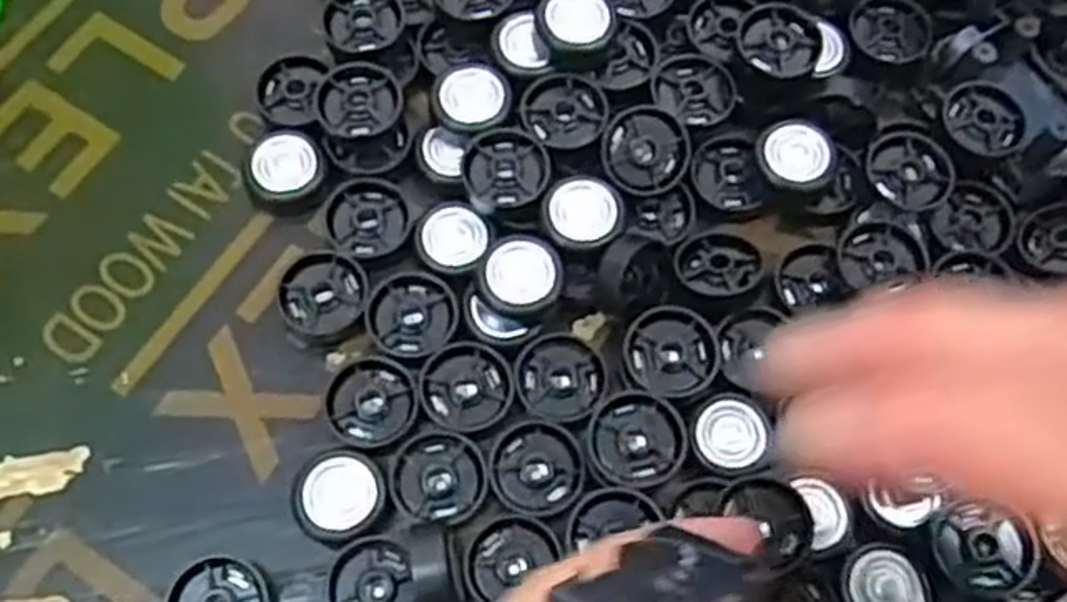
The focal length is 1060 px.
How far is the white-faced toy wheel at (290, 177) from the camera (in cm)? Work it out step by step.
Opposite edges: (243, 172), (328, 172)
Physical span: about 2.4 cm
Span in pixels = 328 - 243 = 85 px
Distance = focal length * physical span / span in pixels = 1060 * 2.4 / 85 = 29.9 cm
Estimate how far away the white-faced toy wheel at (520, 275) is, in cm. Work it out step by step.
Opposite edges: (477, 275), (562, 275)
Physical span: about 2.3 cm
Span in pixels = 562 - 477 = 85 px
Distance = focal length * physical span / span in pixels = 1060 * 2.3 / 85 = 28.7 cm
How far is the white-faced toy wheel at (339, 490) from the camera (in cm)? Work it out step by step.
Opposite edges: (293, 496), (385, 496)
Physical span: about 2.3 cm
Span in pixels = 385 - 293 = 92 px
Distance = focal length * physical span / span in pixels = 1060 * 2.3 / 92 = 26.5 cm
